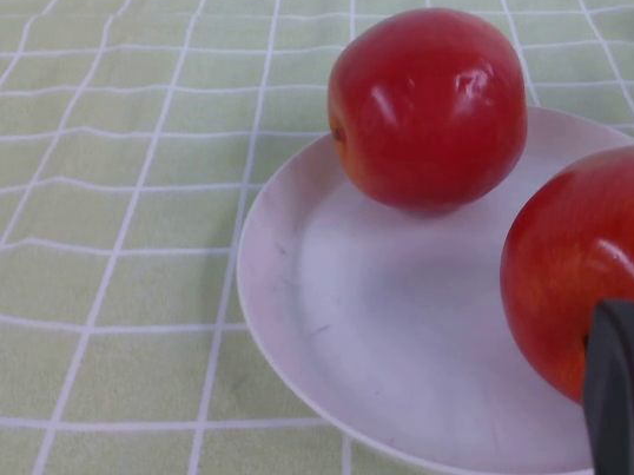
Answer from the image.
Would the apple seen at column 428, row 100 make it through a 40 mm-wide passage? Return a boolean. Answer: false
How far does the apple seen at column 428, row 100 lie from the point of view of this shot in mm? Answer: 245 mm, roughly.
What is the Euclidean distance between the apple seen at column 428, row 100 and the white plate seen at column 370, row 301 in mm? Answer: 80 mm
